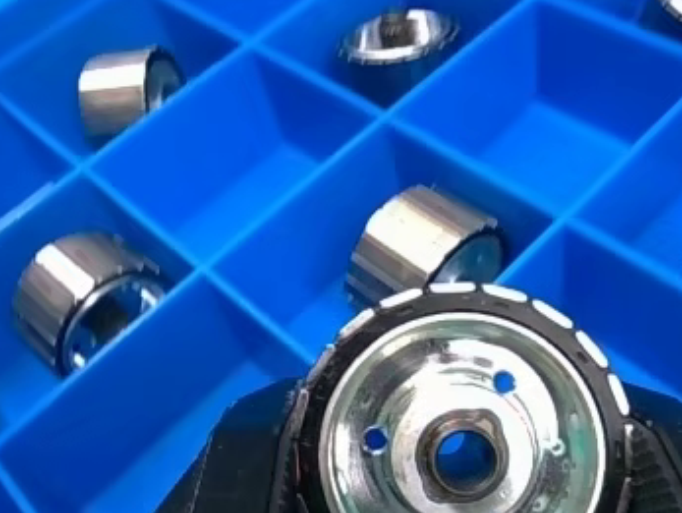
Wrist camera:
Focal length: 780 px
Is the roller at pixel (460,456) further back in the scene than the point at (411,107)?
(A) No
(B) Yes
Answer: A
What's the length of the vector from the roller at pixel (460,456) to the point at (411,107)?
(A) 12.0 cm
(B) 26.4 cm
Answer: A
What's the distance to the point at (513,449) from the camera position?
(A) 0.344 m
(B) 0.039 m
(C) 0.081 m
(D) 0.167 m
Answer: C
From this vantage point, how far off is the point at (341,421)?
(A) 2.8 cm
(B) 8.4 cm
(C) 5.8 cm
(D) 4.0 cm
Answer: B
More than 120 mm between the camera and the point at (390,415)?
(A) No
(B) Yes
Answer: A
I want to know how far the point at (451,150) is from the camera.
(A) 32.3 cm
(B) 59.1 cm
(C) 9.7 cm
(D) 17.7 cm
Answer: D
